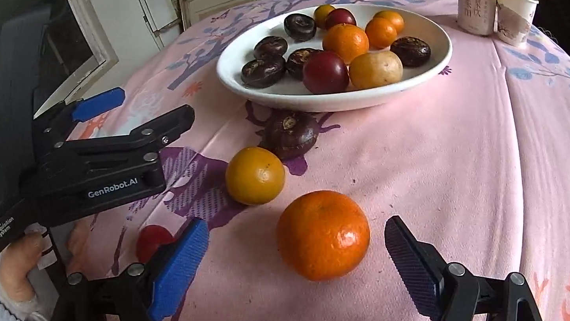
<question>Which direction, right or left, would a robot push the dark brown fruit at (413, 51) to get it to the mandarin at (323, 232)?
A. right
B. left</question>
<answer>B</answer>
<question>To get to the mandarin, what vertical direction in the photo does the dark brown fruit at (413, 51) need to move in?
A. down
B. up</question>
<answer>A</answer>
<question>Is the white plate at (237, 58) to the right of the mandarin or to the left of it, in the image?
A. right
B. left</question>
<answer>B</answer>
<question>If the gripper picked up the mandarin, would it bring it closer to the camera or farther from the camera to place it at the dark brown fruit at (413, 51)?
A. closer
B. farther</question>
<answer>B</answer>
<question>When the white plate at (237, 58) is moved over to the mandarin, does it end up farther from the camera or closer to it?
A. closer
B. farther</question>
<answer>A</answer>
<question>Assess: is the mandarin too wide for a finger spread of 4 inches?
A. No
B. Yes</question>
<answer>A</answer>
